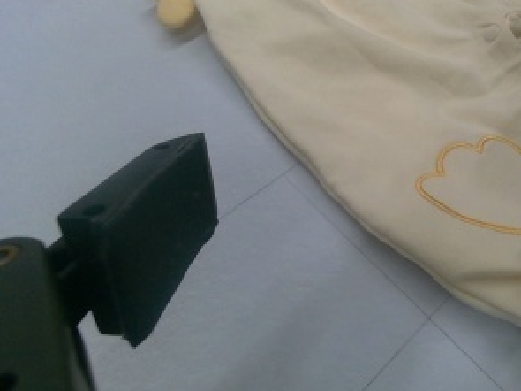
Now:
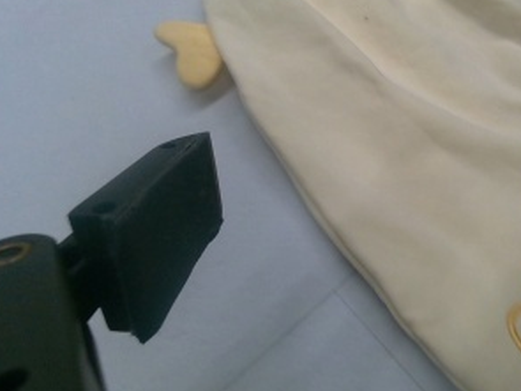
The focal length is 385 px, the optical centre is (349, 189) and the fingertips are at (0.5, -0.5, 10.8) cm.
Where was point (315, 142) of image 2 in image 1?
[268, 64]
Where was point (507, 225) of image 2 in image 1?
[426, 122]
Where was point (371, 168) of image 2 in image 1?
[315, 83]
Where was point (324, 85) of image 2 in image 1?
[279, 21]
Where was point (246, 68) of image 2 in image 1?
[215, 12]
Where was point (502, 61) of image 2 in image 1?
[437, 9]
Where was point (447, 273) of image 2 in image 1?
[369, 152]
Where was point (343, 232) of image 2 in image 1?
[283, 126]
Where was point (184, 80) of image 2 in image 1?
[163, 22]
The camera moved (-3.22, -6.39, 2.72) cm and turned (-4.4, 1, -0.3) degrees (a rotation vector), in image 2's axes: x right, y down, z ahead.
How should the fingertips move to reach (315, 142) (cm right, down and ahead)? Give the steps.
Same point in image 1: (268, 64)
Lens distortion: small
With the camera's turn undone = (268, 64) rotated by (4.4, -1, 0.3) degrees = (259, 29)
Disparity in y = 29 - 142 = -113 px
Pixels from centre = 29 - 189 = -160 px
Depth = (focal length * move down - pixels from centre * move ahead) / disparity = (385 * (-6.39) - (-160) * 2.72) / (-113) = (-2460.15 - (-435.2)) / (-113) = -2024.95 / (-113) = 17.9 cm
Right of the camera = (x - centre x) * depth / focal length = (315 - 349) * 17.9 / 385 = -1.6 cm
Down from the camera = (y - centre y) * depth / focal length = (142 - 189) * 17.9 / 385 = -2.2 cm
From the fingertips = (right, down, depth) - fingertips = (-1.6, -2.2, 17.9) - (0.5, -0.5, 10.8) = (-2.1, -1.7, 7.1) cm
Between the fingers? no
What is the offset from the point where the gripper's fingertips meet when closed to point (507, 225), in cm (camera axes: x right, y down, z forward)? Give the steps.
Same point in image 1: (426, 122)
Lens distortion: small
With the camera's turn undone = (426, 122) rotated by (4.4, -1, 0.3) degrees = (421, 92)
Disparity in y = 92 - 225 = -133 px
Pixels from centre = 92 - 189 = -97 px
Depth = (focal length * move down - pixels from centre * move ahead) / disparity = (385 * (-6.39) - (-97) * 2.72) / (-133) = (-2460.15 - (-263.84)) / (-133) = -2196.31 / (-133) = 16.5 cm
Right of the camera = (x - centre x) * depth / focal length = (507 - 349) * 16.5 / 385 = 6.8 cm
Down from the camera = (y - centre y) * depth / focal length = (225 - 189) * 16.5 / 385 = 1.5 cm
From the fingertips = (right, down, depth) - fingertips = (6.8, 1.5, 16.5) - (0.5, -0.5, 10.8) = (6.3, 2.0, 5.7) cm
Between the fingers? no
